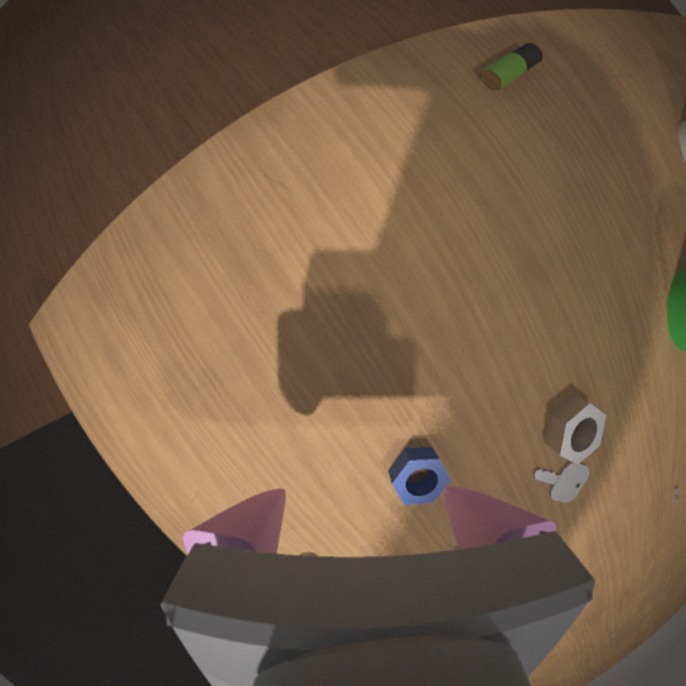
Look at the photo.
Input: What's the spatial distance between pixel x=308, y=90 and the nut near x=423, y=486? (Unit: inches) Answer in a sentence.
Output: The 3D distance between pixel x=308, y=90 and the nut near x=423, y=486 comes to 8.2 inches.
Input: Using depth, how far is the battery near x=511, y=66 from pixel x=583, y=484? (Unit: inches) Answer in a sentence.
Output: As the crow flies, the battery near x=511, y=66 to pixel x=583, y=484 is 10.0 inches.
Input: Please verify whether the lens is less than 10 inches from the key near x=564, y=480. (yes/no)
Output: yes
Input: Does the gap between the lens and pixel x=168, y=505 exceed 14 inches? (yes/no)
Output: no
